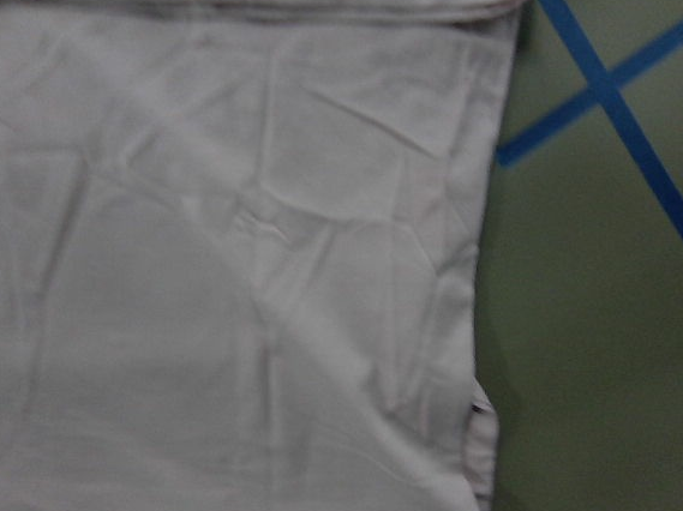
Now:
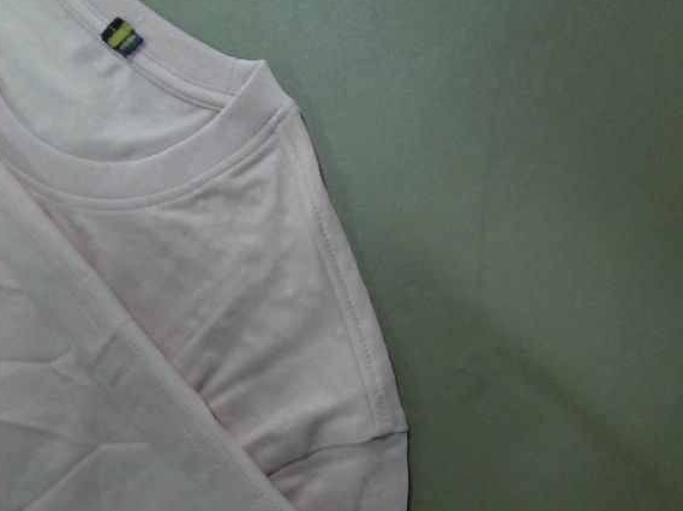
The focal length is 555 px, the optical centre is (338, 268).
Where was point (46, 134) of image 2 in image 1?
out of view
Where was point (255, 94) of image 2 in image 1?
out of view
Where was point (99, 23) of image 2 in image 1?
out of view
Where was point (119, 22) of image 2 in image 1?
out of view
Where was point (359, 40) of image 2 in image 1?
out of view
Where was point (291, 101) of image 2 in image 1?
out of view
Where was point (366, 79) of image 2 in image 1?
out of view
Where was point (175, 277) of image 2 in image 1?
out of view
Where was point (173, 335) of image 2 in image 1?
out of view
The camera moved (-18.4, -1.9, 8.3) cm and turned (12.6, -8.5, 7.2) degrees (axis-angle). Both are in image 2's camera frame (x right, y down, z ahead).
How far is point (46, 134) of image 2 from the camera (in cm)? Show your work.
Same point in image 1: out of view, so can't triangulate
Depth by eye ≈ 23.9 cm
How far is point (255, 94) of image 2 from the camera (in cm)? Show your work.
Same point in image 1: out of view, so can't triangulate
Depth by eye ≈ 22.5 cm
